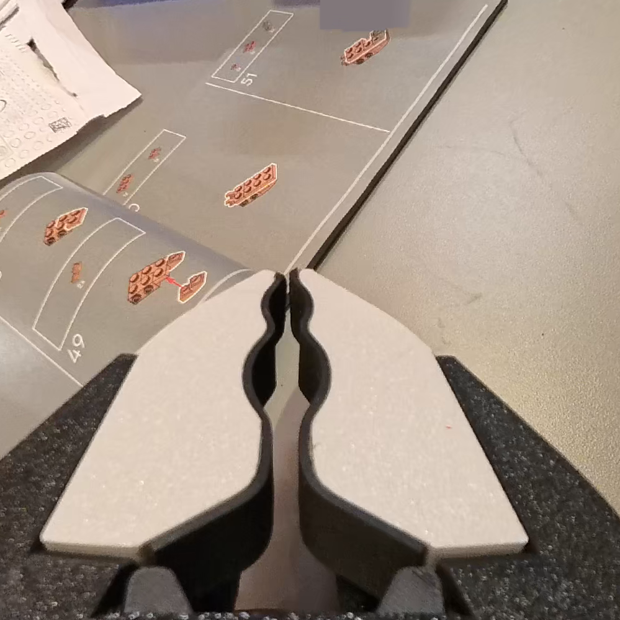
**Could you tell me how far apart the spot at pixel (229, 118) and the spot at pixel (410, 347) really are in millimetres?**
191

**Is the camera closer to the spot at pixel (410, 347) than to the spot at pixel (455, 566)?**
no

**Would the spot at pixel (229, 118) be farther from the viewpoint than the spot at pixel (524, 82)?**
yes

**How far into the scene is the spot at pixel (33, 12), counting from the camera in millimetres?**
318

